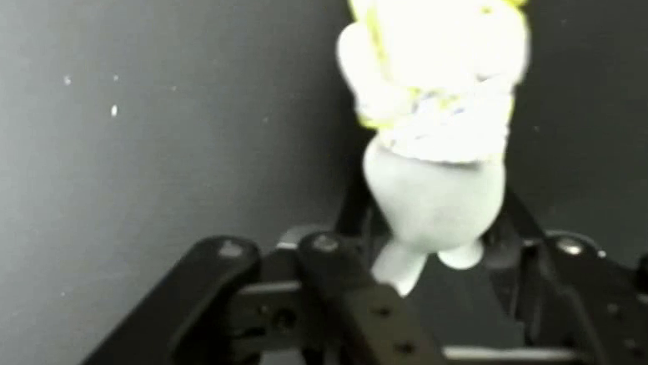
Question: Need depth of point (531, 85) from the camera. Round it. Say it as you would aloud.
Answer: sixteen centimetres

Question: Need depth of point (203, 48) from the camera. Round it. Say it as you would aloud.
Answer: fifteen centimetres

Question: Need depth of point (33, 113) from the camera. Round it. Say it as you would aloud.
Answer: fifteen centimetres

